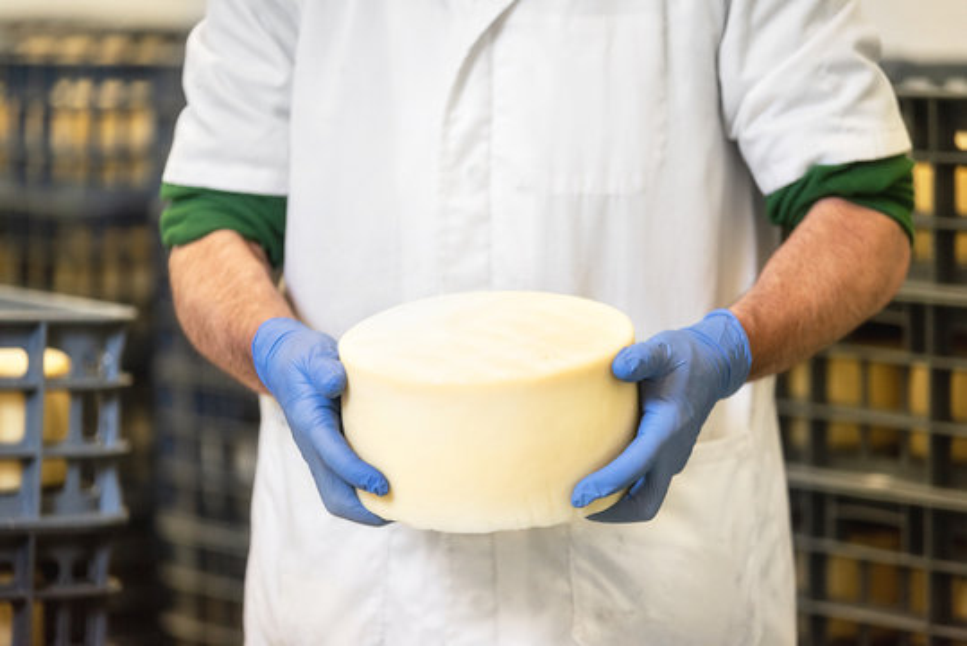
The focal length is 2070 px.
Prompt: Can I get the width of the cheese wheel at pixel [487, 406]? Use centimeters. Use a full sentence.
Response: The true width of the cheese wheel at pixel [487, 406] is 21.4 cm.

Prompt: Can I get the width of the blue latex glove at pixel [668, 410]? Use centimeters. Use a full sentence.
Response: The true width of the blue latex glove at pixel [668, 410] is 8.0 cm.

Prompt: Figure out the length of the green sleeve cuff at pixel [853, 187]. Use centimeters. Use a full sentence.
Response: In real life, the green sleeve cuff at pixel [853, 187] is about 12.3 cm long.

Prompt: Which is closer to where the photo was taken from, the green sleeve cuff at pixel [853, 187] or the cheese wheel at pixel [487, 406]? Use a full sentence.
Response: Between the green sleeve cuff at pixel [853, 187] and the cheese wheel at pixel [487, 406], the lens is nearest to the cheese wheel.

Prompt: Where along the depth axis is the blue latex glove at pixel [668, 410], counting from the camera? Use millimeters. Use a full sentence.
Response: In camera coordinates, the blue latex glove at pixel [668, 410] has a depth of 1548 mm.

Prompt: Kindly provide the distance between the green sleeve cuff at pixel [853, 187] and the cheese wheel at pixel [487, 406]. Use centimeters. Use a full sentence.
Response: The distance separating the green sleeve cuff at pixel [853, 187] and the cheese wheel at pixel [487, 406] is roughly 43.0 cm.

